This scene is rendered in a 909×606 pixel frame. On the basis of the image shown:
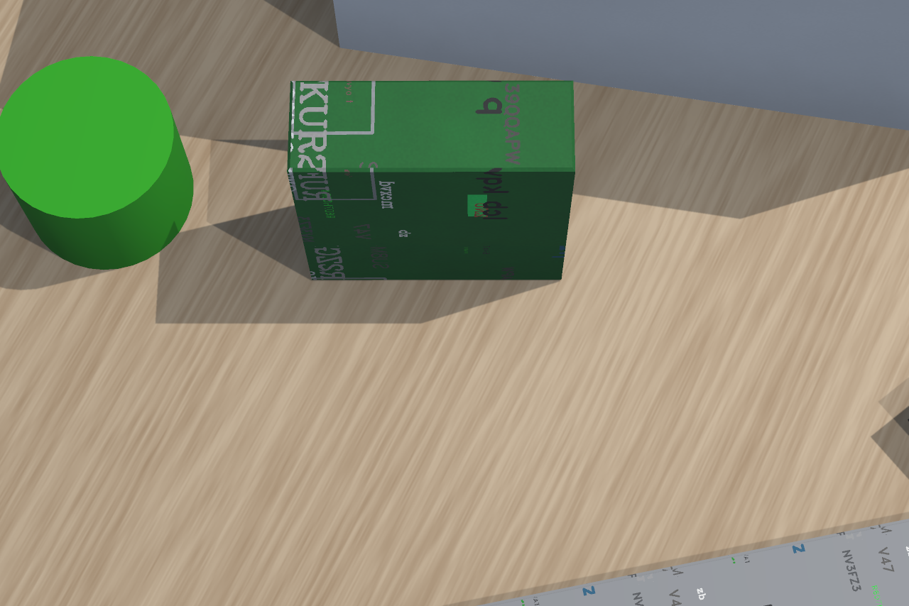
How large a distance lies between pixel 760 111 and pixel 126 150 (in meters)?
0.19

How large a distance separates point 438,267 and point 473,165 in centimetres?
6.8

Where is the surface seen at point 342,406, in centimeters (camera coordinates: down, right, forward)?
(3.0, -3.2, 52.6)

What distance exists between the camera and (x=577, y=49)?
1.775ft

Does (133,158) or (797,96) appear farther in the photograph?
(797,96)

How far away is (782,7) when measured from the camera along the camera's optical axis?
19.67 inches

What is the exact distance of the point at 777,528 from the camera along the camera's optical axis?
0.51 m

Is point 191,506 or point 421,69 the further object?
point 421,69

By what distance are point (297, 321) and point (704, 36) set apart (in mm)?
143

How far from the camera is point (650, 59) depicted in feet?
1.77

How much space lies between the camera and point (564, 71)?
1.822ft

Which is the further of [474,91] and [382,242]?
[382,242]

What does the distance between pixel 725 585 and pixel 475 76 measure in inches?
6.94

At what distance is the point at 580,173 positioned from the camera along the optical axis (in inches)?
21.67

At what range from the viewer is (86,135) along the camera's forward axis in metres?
0.51

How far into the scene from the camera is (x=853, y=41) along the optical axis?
1.674 ft

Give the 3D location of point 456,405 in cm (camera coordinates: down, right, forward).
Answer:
(2.9, 0.1, 52.6)
